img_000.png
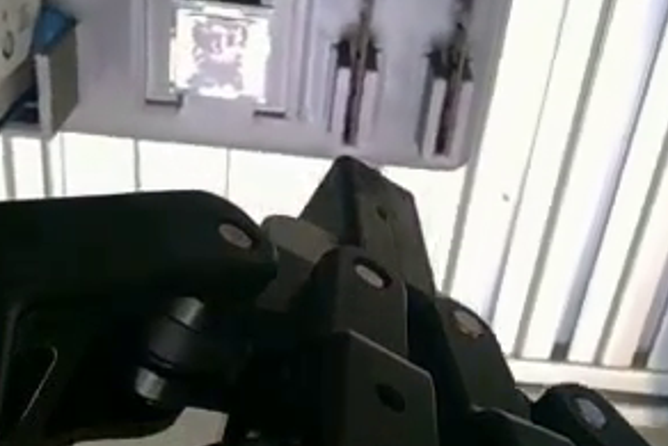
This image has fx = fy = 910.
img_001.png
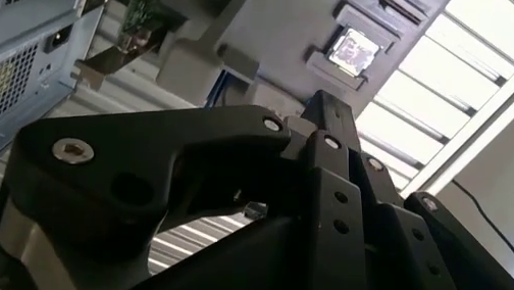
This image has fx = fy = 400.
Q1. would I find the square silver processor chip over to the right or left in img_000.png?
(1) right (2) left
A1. (2) left

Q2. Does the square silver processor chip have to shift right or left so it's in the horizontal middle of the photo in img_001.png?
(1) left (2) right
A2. (1) left

